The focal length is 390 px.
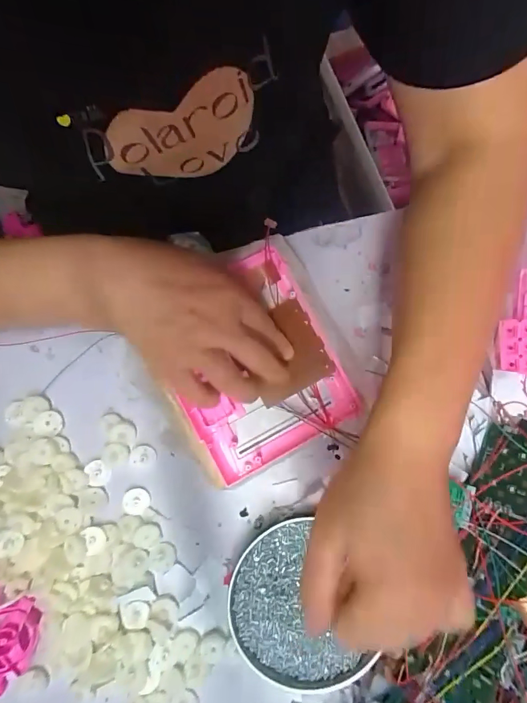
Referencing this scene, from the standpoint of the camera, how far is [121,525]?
0.350 meters

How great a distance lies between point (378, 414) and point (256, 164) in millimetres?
315

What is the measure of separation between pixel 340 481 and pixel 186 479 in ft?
0.617

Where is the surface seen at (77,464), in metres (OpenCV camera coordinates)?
(-0.167, 0.103, 0.359)

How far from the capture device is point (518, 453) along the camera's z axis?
1.028 ft

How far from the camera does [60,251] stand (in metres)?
0.252

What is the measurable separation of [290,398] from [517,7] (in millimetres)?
281

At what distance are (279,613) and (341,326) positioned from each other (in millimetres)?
255

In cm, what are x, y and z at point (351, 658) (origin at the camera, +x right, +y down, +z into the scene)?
(7.5, 25.8, 31.5)

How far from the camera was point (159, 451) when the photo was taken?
0.359 metres

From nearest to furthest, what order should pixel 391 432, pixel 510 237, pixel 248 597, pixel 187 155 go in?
pixel 391 432 < pixel 510 237 < pixel 187 155 < pixel 248 597

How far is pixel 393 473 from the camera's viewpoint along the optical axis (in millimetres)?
194

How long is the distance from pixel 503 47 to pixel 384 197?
440mm

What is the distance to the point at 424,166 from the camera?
0.268 m

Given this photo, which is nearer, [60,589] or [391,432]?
[391,432]

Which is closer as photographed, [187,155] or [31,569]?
[187,155]

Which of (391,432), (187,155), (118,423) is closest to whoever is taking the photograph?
(391,432)

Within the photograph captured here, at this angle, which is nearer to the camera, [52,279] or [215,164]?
[52,279]

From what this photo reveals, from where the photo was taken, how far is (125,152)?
0.255 m

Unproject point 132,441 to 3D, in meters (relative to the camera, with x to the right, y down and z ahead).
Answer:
(-0.118, 0.083, 0.359)

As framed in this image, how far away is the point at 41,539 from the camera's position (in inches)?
13.16

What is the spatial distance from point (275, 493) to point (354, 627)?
168 millimetres

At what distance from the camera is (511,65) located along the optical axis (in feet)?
0.704
